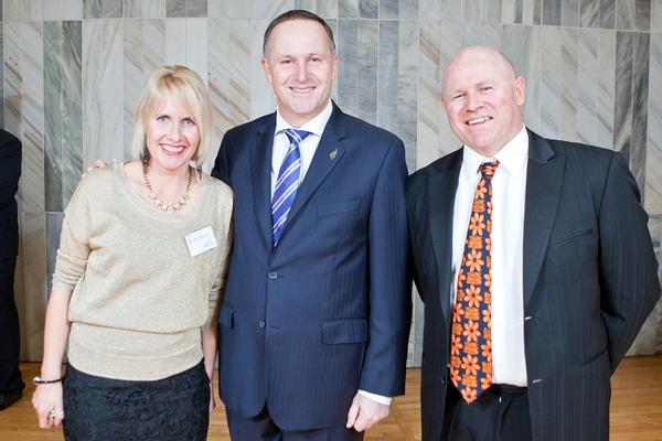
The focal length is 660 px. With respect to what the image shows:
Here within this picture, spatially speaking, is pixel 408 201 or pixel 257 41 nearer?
pixel 408 201

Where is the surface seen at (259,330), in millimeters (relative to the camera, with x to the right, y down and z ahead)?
(-212, 326, 1957)

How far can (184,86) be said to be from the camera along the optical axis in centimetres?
187

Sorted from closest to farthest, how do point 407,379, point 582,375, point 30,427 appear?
point 582,375 < point 30,427 < point 407,379

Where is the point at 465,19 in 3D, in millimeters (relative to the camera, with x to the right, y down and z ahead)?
(956, -1436, 4695)

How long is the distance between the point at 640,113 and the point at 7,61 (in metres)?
4.72

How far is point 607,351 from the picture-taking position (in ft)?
6.16

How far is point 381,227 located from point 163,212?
63cm

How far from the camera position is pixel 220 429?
3.63 metres

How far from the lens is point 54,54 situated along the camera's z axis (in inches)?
185

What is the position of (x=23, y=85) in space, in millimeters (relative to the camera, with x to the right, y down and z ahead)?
(-2212, -973, 4738)

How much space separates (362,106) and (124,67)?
1.71 m

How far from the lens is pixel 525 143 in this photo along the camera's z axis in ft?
6.15

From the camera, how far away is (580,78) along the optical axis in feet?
16.1

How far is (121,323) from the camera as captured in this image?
180cm

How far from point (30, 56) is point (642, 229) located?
4.36 m

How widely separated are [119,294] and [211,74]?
122 inches

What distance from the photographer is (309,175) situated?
1.95m

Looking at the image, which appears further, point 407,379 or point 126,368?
point 407,379

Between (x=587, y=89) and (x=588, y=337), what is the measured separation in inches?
143

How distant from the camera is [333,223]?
75.4 inches

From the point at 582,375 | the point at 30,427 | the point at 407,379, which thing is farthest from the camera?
the point at 407,379

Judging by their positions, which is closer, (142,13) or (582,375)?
(582,375)
